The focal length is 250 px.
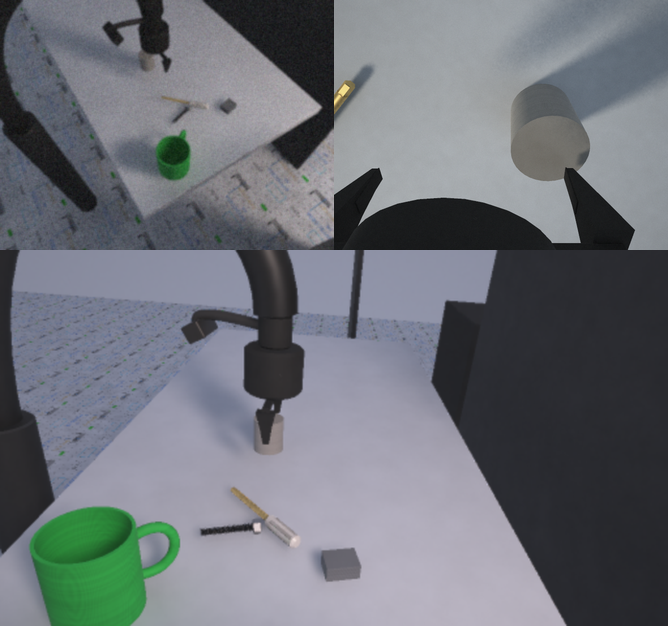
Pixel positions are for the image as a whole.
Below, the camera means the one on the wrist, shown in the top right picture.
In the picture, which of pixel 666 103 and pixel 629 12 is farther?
pixel 666 103

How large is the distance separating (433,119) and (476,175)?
0.206 feet

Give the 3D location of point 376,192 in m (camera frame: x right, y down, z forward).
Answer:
(-0.114, 0.062, 0.232)

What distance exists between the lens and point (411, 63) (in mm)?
174

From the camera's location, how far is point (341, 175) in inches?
8.82

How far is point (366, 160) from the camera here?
0.706 feet

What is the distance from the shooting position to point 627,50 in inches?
6.50

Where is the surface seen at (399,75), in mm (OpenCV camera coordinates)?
(-72, -35, 178)

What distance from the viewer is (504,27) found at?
0.528ft

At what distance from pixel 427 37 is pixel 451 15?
0.071 feet

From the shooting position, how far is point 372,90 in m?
0.185

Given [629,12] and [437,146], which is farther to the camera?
[437,146]

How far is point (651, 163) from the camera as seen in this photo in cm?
20.7

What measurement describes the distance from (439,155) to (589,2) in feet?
0.512

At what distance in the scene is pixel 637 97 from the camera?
180mm

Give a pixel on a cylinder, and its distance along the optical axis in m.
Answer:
(546,134), 0.138 m

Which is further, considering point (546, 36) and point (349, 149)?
point (349, 149)

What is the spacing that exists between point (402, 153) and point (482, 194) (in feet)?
0.259
